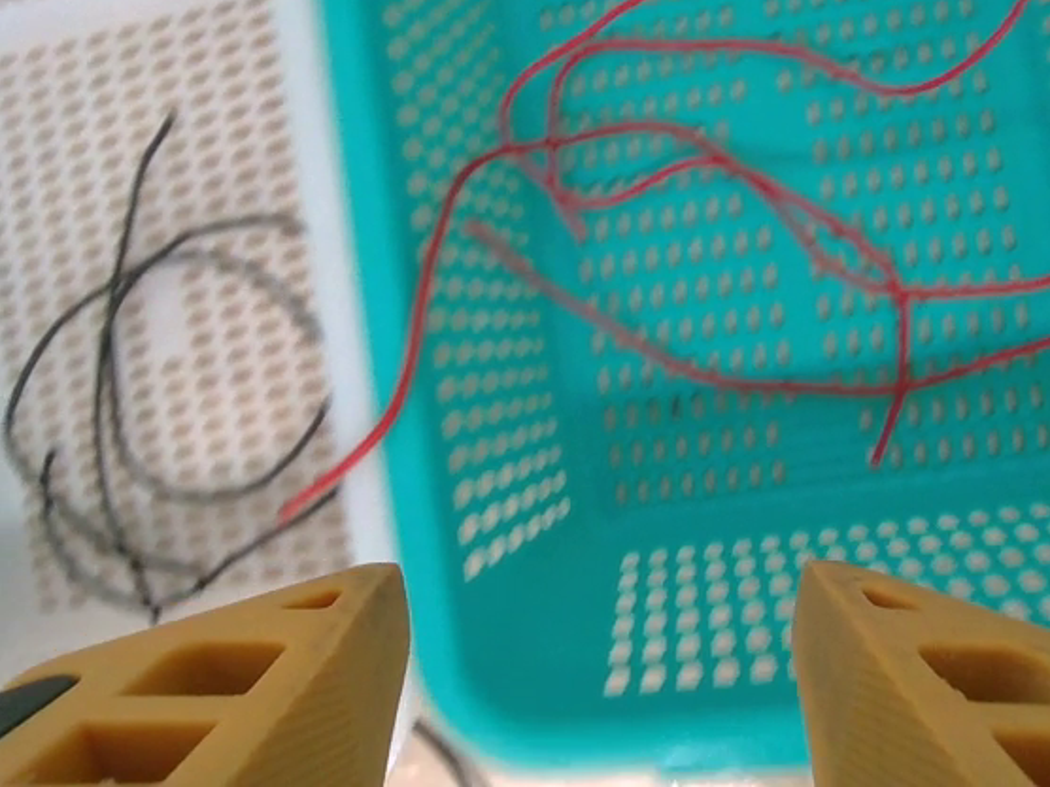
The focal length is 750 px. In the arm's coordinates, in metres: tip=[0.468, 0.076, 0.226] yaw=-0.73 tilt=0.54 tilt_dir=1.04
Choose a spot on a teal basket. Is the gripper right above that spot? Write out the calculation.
Teal basket: pixel (355, 108)
Going straight down, the gripper lands at: (667, 444)
Error right in the image ≈ -0.083 m
Error up in the image ≈ 0.103 m
Image right, in the arm's axes = (cos(yaw), sin(yaw)) = (cos(-0.73), sin(-0.73)) = (0.745, -0.667)
Image up, in the arm's axes = (-sin(yaw), cos(yaw)) = (0.667, 0.745)
Move = error right × image right + error up × image up = -0.083 × (0.745, -0.667) + 0.103 × (0.667, 0.745) = (0.007, 0.132) m
New position = tip + move = (0.468, 0.076) + (0.007, 0.132) = (0.475, 0.208) m
Distance to move = √(0.007² + 0.132²) = 0.132 m
Lined up (within 0.02 m)? 0.132 ≥ 0.02, so no
